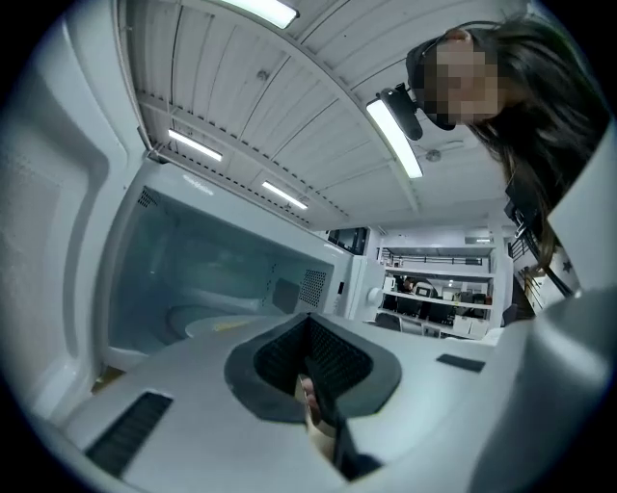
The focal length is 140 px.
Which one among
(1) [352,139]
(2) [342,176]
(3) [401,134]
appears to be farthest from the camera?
(2) [342,176]

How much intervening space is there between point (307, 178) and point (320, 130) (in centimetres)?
105.1

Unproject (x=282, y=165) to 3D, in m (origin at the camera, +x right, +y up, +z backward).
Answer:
(-0.434, 1.360, -2.269)

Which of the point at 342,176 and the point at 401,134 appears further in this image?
the point at 342,176

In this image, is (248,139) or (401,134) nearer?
(401,134)

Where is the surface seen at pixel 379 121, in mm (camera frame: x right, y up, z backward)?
(590, 1032, -928)

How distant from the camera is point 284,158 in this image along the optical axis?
6.874 ft

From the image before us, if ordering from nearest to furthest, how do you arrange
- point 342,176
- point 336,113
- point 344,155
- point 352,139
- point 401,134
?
1. point 401,134
2. point 336,113
3. point 352,139
4. point 344,155
5. point 342,176

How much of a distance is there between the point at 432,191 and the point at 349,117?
161.5cm

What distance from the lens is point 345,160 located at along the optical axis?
5.978ft

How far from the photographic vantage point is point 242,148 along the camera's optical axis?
73.29 inches

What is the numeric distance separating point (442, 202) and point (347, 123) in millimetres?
1961

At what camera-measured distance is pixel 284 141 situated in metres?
1.74

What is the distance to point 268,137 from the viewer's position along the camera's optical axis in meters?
1.72

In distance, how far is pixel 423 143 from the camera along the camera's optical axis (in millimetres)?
1144

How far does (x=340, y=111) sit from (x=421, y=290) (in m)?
2.38

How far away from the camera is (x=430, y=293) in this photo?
1.55 m

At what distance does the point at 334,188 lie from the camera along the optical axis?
8.362 ft

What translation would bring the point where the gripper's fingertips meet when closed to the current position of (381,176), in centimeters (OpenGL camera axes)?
(105.9, 106.1, -178.6)

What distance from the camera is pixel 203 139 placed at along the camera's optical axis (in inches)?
68.65

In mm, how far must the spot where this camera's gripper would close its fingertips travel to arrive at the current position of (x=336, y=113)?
1808

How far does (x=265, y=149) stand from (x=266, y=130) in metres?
0.39

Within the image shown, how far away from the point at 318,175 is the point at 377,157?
101.4 centimetres

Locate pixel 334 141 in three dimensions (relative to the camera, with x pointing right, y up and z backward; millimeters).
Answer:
(315, 1292, -1567)

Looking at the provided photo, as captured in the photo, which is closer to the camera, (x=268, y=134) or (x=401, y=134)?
(x=401, y=134)

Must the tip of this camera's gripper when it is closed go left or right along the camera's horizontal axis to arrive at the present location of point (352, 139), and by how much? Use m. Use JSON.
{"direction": "right", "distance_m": 0.509}
